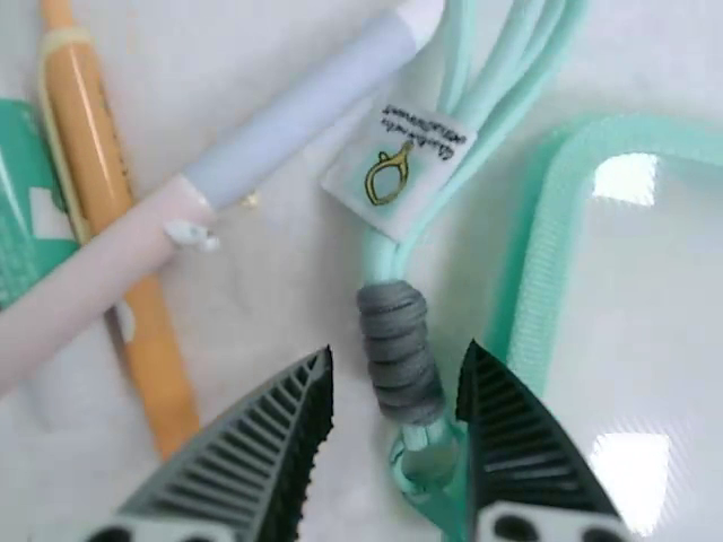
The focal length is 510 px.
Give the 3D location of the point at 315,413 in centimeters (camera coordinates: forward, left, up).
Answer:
(11.1, 1.0, -3.1)

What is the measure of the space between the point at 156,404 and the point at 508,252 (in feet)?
0.32

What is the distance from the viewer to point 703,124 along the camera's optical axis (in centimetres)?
14.3

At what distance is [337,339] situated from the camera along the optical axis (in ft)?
0.45

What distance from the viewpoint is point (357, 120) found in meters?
0.13

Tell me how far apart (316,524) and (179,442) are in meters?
0.05

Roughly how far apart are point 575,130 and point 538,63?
2.0 centimetres

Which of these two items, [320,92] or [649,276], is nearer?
[320,92]

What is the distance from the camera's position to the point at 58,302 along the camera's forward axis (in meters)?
0.10

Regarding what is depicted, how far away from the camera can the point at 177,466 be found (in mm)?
89

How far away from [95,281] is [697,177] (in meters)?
0.15

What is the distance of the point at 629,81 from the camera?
0.14 m

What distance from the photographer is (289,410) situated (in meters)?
0.11

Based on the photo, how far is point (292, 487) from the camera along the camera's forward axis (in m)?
0.09

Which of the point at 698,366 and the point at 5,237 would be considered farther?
the point at 698,366

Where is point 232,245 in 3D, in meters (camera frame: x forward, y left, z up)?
(0.131, 0.034, 0.007)
